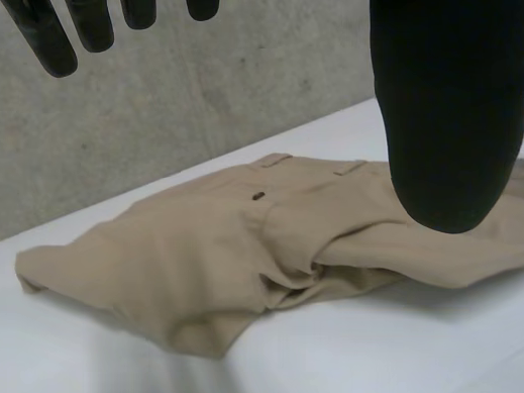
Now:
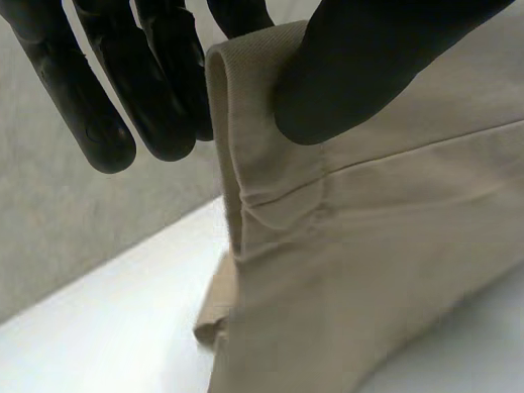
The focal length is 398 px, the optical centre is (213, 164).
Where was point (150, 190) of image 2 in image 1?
[149, 134]
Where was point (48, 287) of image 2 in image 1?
[19, 223]
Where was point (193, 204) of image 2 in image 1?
[194, 158]
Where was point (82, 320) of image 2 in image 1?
hidden
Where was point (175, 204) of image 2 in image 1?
[174, 154]
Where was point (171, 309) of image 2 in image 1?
hidden
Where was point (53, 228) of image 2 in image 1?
[32, 158]
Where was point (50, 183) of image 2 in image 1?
[36, 106]
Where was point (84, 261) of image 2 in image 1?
[63, 200]
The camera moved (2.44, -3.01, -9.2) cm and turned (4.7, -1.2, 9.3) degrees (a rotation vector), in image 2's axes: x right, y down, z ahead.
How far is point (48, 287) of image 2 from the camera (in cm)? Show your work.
Match in image 1: (19, 223)
Lens distortion: small
Corrected for the turn = (19, 223) rotated by (-4.7, 1.2, -9.3) degrees = (40, 286)
Shift in x = 40 − 48 = -8 px, too small to triangulate
Depth by eye ≈ 74.4 cm
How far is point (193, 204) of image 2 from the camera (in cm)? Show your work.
Match in image 1: (194, 158)
Lens distortion: small
Corrected for the turn = (194, 158) rotated by (-4.7, 1.2, -9.3) degrees = (204, 193)
Shift in x = 204 − 193 = 11 px
Pixels from centre = 204 − 213 = -9 px
Depth = (focal length × move right − pixels from centre × move ahead) / shift = (398 × 2.44 − (-9) × (-9.2)) / 11 = (971.12 − 82.8) / 11 = 888.32 / 11 = 80.8 cm
